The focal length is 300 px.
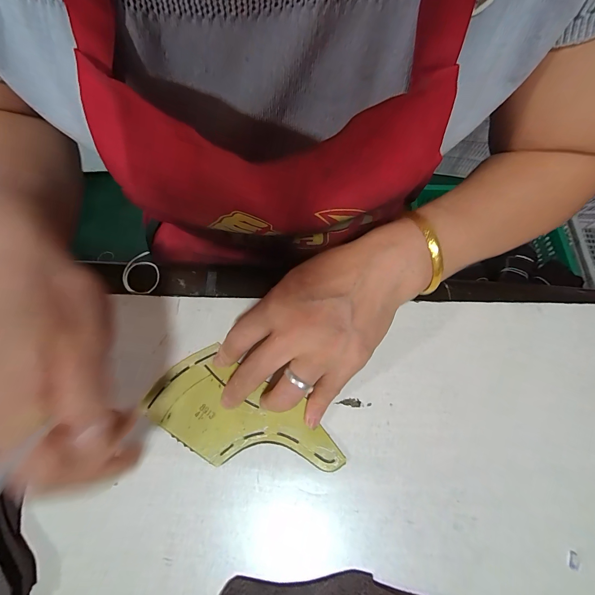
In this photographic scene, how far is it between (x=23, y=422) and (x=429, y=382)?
254mm

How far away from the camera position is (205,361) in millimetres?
239

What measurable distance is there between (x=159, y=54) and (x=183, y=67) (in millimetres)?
11

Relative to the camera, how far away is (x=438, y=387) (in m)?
0.24

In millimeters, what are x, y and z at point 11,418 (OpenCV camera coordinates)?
(-121, 51, 126)

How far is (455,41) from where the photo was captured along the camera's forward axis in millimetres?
137

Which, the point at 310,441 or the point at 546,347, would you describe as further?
the point at 546,347

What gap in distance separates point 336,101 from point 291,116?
0.03 metres

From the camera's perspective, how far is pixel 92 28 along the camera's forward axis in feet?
0.44

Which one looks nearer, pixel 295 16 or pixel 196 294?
pixel 295 16

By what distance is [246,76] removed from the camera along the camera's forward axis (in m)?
0.15

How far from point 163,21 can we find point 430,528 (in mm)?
339

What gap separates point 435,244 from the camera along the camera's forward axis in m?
0.20

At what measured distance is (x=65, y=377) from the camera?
5.23 inches

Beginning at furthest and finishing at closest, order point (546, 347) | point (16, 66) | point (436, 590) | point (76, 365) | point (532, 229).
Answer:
point (546, 347)
point (532, 229)
point (436, 590)
point (16, 66)
point (76, 365)

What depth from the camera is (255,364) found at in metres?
0.19

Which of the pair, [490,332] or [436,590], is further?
[490,332]

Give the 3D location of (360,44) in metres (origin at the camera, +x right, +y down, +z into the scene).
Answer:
(0.030, -0.123, 0.144)

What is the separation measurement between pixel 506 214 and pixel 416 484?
0.21m

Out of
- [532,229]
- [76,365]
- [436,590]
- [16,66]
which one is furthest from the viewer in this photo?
[532,229]

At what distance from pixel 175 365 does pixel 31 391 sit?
113mm

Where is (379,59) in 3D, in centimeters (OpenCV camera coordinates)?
(4.0, -11.7, 14.6)

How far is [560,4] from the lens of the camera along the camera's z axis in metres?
0.14
